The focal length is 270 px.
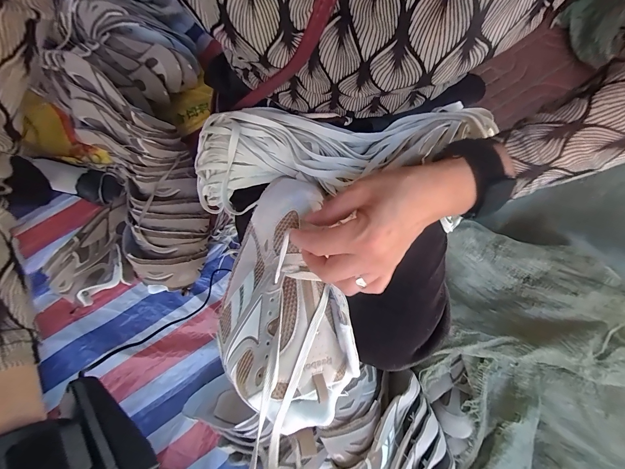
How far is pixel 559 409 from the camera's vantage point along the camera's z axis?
0.50 meters

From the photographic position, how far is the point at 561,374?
1.634ft

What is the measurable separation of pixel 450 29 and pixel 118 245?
847 millimetres

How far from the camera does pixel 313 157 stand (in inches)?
11.62

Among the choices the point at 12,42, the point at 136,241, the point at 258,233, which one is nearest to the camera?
the point at 12,42

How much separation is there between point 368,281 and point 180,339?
0.70 m

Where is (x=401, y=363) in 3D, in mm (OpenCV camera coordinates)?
(96, 139, 297)

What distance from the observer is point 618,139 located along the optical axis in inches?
7.40

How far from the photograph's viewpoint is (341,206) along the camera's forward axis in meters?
0.23

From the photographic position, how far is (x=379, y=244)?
0.20 metres

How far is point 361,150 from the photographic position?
31.5cm

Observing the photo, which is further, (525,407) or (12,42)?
(525,407)

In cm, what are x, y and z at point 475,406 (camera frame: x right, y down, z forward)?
(30.6, 32.4, 51.5)

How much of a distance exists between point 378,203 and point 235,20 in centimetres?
14.6

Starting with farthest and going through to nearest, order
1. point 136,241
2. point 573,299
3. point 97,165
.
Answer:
point 97,165 → point 136,241 → point 573,299

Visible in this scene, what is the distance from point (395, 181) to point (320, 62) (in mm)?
103

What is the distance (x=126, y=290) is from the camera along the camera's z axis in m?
0.78

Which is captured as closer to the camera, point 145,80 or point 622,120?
point 622,120

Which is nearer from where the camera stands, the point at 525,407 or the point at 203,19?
the point at 203,19

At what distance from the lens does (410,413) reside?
50.0cm

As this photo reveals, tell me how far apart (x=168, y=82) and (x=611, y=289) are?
1033 mm

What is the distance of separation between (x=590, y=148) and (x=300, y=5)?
0.22m

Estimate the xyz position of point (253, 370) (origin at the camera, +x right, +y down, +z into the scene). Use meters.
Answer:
(-0.053, 0.121, 0.244)
